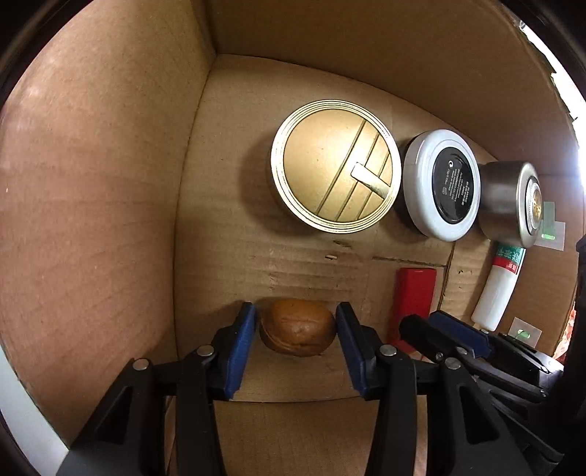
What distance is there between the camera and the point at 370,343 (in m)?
0.081

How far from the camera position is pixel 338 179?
0.090 m

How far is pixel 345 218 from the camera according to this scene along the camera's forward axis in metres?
0.094

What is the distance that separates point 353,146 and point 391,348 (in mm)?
84

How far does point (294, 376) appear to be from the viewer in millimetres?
137

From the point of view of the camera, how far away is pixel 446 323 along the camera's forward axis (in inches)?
4.68

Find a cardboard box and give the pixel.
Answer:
[92, 183]

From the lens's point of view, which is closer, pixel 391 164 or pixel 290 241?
pixel 391 164

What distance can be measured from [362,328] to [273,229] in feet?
0.221

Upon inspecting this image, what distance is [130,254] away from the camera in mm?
70

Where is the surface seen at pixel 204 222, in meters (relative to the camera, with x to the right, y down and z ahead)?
(-0.047, -0.014, 0.111)

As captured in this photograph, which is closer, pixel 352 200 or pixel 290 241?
pixel 352 200

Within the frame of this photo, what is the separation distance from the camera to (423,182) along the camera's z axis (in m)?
0.102

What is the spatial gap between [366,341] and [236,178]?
98 millimetres

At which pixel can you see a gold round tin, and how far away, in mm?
[335, 176], 90 mm

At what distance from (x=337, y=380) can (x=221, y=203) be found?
144mm

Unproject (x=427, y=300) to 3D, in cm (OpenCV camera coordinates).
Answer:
(9.5, 3.7, 13.8)

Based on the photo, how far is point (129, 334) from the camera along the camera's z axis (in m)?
0.068
